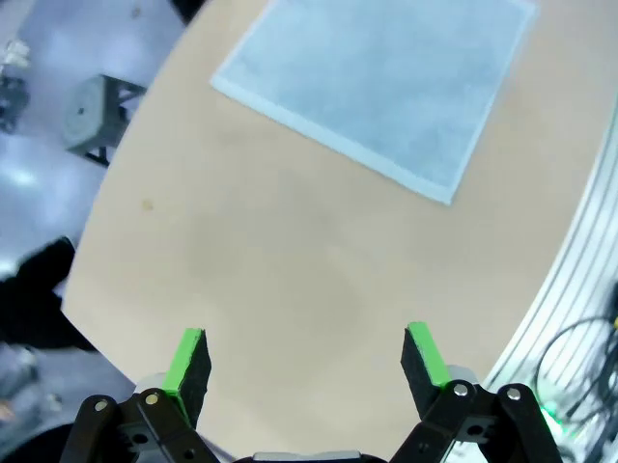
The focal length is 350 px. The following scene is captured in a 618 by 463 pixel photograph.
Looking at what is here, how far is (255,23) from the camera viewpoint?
42.4cm

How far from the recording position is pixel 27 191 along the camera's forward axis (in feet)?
5.34

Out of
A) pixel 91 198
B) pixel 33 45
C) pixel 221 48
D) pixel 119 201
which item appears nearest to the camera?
pixel 221 48

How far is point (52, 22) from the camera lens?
166.2cm

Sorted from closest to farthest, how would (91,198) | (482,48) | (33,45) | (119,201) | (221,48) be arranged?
(482,48) → (221,48) → (119,201) → (91,198) → (33,45)

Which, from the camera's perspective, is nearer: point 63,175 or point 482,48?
point 482,48

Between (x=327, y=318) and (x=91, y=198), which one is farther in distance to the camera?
(x=91, y=198)

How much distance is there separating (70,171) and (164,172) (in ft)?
5.09

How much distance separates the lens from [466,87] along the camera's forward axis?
0.37m

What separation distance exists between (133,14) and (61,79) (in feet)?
1.99

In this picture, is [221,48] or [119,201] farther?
[119,201]

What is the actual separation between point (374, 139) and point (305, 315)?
0.727 ft

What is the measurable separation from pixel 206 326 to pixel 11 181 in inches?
87.97

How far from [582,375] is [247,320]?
0.57 metres

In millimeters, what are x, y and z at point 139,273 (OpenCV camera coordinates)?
(-238, 51, 455)

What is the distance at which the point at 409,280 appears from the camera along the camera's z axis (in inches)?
15.07

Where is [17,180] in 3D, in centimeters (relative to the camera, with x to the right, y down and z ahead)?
(-183.4, -35.7, 165.2)

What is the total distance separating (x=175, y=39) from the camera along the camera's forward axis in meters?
1.43

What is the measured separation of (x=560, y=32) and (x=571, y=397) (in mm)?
591

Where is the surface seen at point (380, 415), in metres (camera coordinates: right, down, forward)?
(0.090, 0.220, 0.388)

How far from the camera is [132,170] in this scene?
45.9 cm

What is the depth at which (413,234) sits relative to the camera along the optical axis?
38.2 centimetres

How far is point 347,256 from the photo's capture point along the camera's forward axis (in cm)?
39.7
